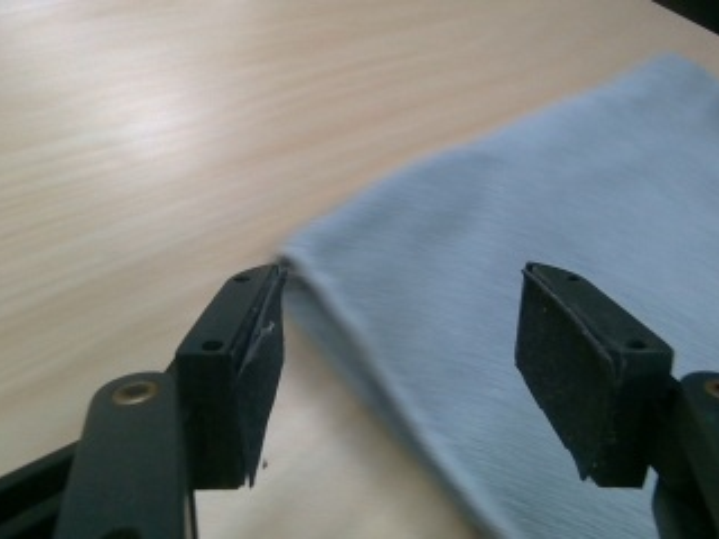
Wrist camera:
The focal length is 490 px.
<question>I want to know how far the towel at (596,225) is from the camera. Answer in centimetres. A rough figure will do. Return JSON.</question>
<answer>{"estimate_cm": 28}</answer>
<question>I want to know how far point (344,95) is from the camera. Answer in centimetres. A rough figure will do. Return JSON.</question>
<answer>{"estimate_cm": 30}</answer>
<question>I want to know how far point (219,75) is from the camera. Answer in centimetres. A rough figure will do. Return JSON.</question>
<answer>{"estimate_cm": 29}</answer>
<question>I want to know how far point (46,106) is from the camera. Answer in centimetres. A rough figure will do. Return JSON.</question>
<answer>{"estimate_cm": 24}</answer>
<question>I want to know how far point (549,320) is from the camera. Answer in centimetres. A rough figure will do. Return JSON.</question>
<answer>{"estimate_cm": 9}</answer>
